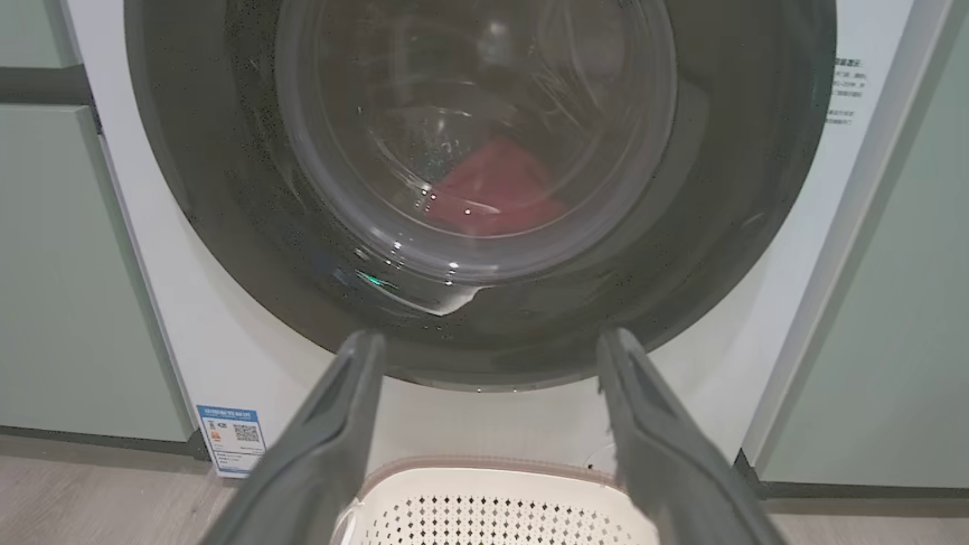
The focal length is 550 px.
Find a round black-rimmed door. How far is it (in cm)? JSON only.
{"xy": [486, 127], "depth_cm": 44.4}
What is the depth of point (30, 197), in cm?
46.6
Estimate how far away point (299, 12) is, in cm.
39.1
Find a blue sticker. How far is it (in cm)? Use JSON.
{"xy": [233, 439], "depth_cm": 62.1}
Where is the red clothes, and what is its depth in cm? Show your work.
Location: (490, 188)
Edges: (441, 220), (545, 168)
Apparent size = sqrt((545 - 441)^2 + (220 - 168)^2) = 116 px
Real size: about 10.3 cm
Depth = focal length * real size / apparent size = 550 * 10.3 / 116 = 48.8 cm
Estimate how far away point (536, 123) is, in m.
0.437
